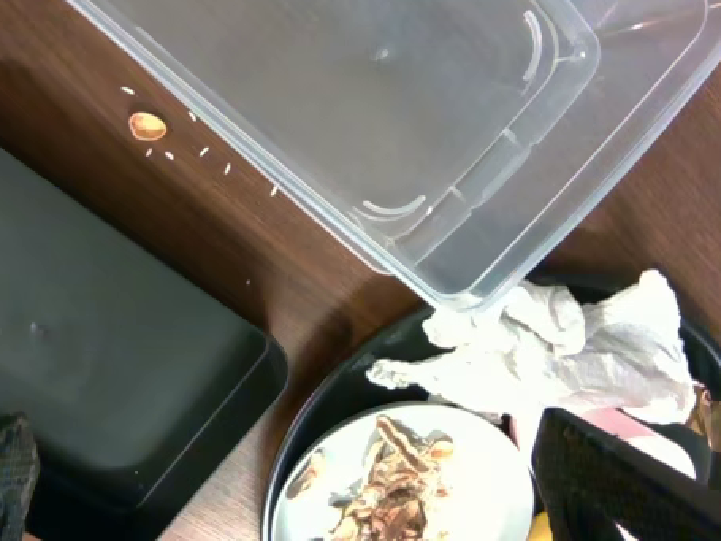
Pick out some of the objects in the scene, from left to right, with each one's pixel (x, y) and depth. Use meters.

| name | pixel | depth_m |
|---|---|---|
| brown food scrap | [314, 470] | 0.351 |
| brown food scrap | [387, 429] | 0.348 |
| brown food scrap | [406, 478] | 0.352 |
| brown food scrap | [438, 451] | 0.356 |
| white bowl | [493, 495] | 0.366 |
| crumpled white tissue | [536, 349] | 0.317 |

